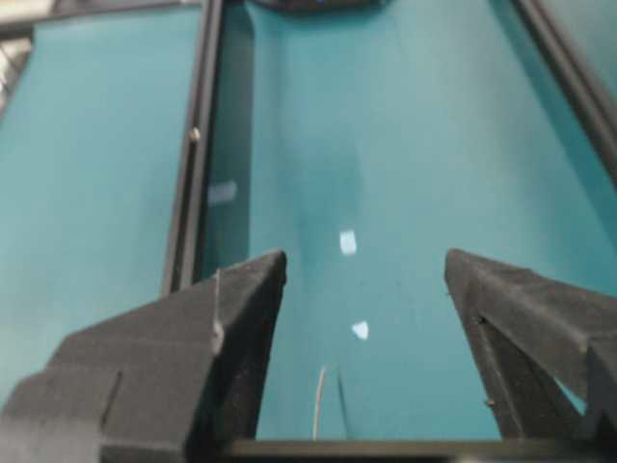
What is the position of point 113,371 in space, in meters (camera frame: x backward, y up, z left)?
(-0.078, -0.016, 0.024)

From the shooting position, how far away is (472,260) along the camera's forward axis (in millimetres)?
135

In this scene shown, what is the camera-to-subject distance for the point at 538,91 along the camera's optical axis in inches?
20.69

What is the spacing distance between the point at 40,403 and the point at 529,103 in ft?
1.68

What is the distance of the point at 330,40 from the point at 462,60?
13.0cm

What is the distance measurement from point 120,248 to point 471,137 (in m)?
0.28

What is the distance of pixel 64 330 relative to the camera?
41.6 centimetres

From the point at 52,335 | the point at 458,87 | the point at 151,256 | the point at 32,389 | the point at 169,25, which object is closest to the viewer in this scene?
the point at 32,389

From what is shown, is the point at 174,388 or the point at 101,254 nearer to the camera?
the point at 174,388

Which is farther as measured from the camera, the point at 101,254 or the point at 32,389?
the point at 101,254

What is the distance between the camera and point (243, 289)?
11.1 cm

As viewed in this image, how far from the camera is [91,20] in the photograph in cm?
68.9

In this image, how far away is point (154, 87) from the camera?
0.59 m

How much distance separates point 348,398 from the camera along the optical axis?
0.36m

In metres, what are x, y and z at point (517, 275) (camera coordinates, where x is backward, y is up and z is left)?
(-0.120, -0.007, -0.041)

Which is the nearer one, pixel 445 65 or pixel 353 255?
pixel 353 255

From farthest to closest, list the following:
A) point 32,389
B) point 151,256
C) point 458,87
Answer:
1. point 458,87
2. point 151,256
3. point 32,389

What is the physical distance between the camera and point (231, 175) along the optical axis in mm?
500

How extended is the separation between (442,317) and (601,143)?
0.19 m

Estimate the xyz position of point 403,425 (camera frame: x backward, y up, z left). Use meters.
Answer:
(-0.347, -0.103, -0.055)

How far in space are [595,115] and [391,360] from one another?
0.831ft

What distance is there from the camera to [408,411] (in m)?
0.35

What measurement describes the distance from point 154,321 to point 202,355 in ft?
0.05
